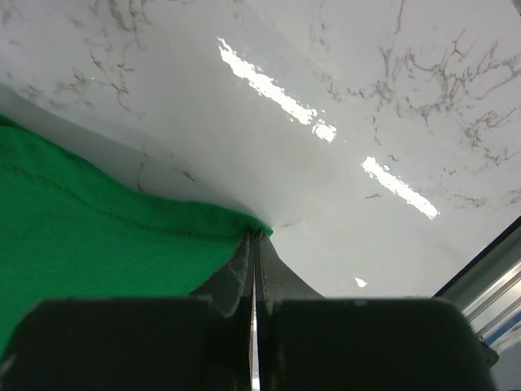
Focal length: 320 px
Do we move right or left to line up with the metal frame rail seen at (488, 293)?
right
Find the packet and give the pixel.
Can't see any packet.
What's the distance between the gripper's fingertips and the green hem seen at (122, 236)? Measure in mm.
59
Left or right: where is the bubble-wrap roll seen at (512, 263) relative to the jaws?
Not found.
